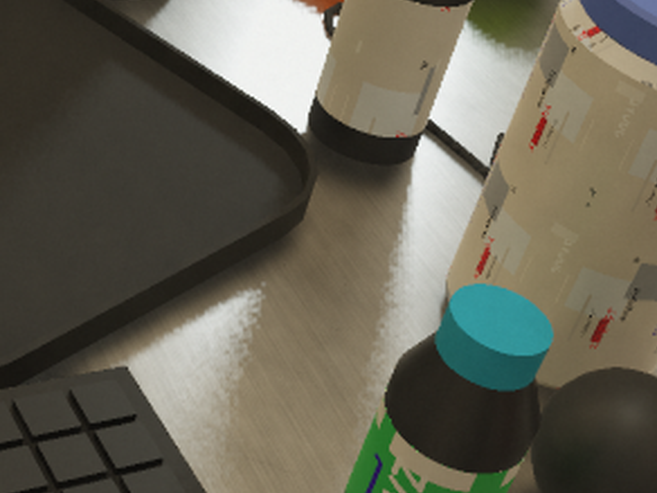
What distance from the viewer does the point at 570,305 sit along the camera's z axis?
508 mm

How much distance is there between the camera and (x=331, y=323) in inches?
20.89

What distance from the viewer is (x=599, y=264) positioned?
0.497 meters

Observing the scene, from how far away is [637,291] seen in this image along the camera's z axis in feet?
1.650

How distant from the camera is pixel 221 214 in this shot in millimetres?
560
